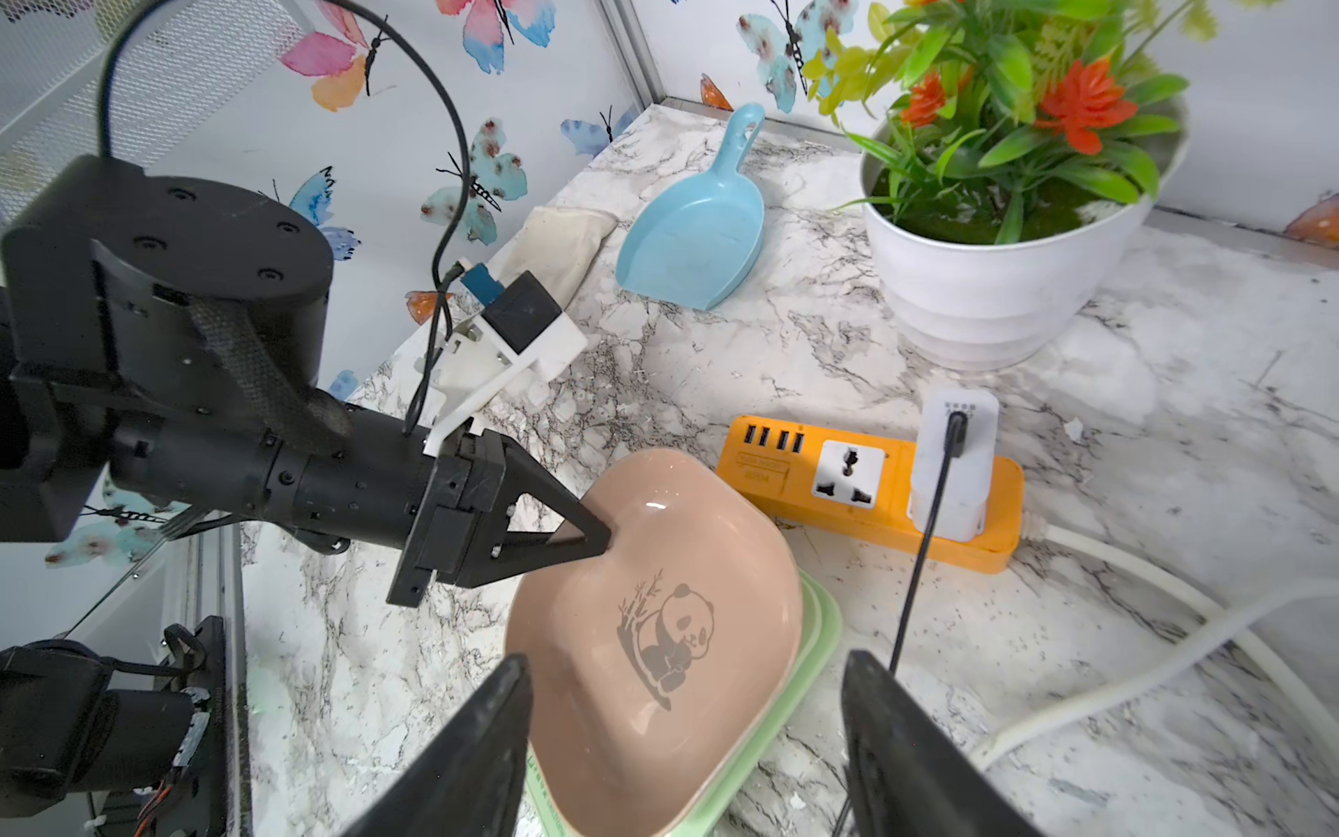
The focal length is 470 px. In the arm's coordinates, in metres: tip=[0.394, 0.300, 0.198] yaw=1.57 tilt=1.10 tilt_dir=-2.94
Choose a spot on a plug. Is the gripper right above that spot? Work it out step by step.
Plug: at (959, 524)
Going straight down, the gripper lands at: (803, 729)
Error right in the image ≈ 0.087 m
Error up in the image ≈ 0.072 m
Image right, in the arm's axes = (cos(yaw), sin(yaw)) = (cos(1.57), sin(1.57)) = (0.001, 1.000)
Image up, in the arm's axes = (-sin(yaw), cos(yaw)) = (-1.000, 0.001)
Move = error right · image right + error up · image up = 0.087 · (0.001, 1.000) + 0.072 · (-1.000, 0.001) = (-0.072, 0.087) m
Target = tip + move = (0.394, 0.300) + (-0.072, 0.087) = (0.322, 0.387) m
Distance to move = √((-0.072)² + 0.087²) = 0.113 m
Lined up (within 0.02 m)? 0.113 ≥ 0.02, so no
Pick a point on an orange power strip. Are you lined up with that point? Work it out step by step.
Orange power strip: at (769, 457)
Going straight down, the gripper lands at: (803, 729)
Error right in the image ≈ 0.003 m
Error up in the image ≈ 0.130 m
Image right, in the arm's axes = (cos(yaw), sin(yaw)) = (cos(1.57), sin(1.57)) = (0.001, 1.000)
Image up, in the arm's axes = (-sin(yaw), cos(yaw)) = (-1.000, 0.001)
Move = error right · image right + error up · image up = 0.003 · (0.001, 1.000) + 0.130 · (-1.000, 0.001) = (-0.130, 0.003) m
Target = tip + move = (0.394, 0.300) + (-0.130, 0.003) = (0.264, 0.303) m
Distance to move = √((-0.130)² + 0.003²) = 0.130 m
Lined up (within 0.02 m)? 0.130 ≥ 0.02, so no
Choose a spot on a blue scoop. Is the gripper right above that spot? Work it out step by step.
Blue scoop: at (694, 236)
Going straight down, the gripper lands at: (803, 729)
Error right in the image ≈ -0.047 m
Error up in the image ≈ 0.376 m
Image right, in the arm's axes = (cos(yaw), sin(yaw)) = (cos(1.57), sin(1.57)) = (0.001, 1.000)
Image up, in the arm's axes = (-sin(yaw), cos(yaw)) = (-1.000, 0.001)
Move = error right · image right + error up · image up = -0.047 · (0.001, 1.000) + 0.376 · (-1.000, 0.001) = (-0.376, -0.047) m
Target = tip + move = (0.394, 0.300) + (-0.376, -0.047) = (0.018, 0.253) m
Distance to move = √((-0.376)² + (-0.047)²) = 0.379 m
Lined up (within 0.02 m)? 0.379 ≥ 0.02, so no
